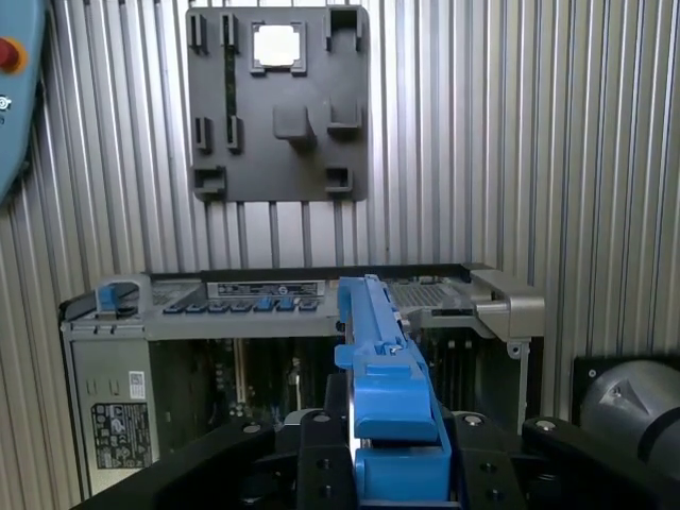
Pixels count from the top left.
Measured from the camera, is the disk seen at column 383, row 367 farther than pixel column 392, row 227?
Nope.
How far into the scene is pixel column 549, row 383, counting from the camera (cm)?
About 56 centimeters.
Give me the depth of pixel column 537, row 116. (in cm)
About 51 centimeters.
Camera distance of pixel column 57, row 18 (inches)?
About 19 inches.
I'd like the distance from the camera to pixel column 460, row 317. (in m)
About 0.37 meters.
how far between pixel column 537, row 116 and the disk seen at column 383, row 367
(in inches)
About 19 inches.
